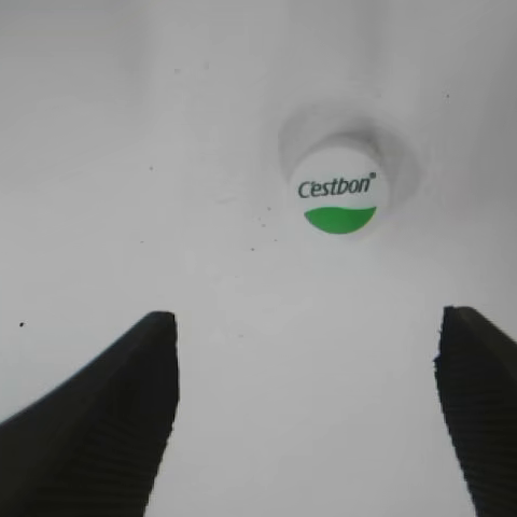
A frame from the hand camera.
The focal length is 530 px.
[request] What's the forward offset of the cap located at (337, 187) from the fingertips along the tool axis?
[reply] ~0.031 m
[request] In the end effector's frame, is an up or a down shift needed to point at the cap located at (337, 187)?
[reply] up
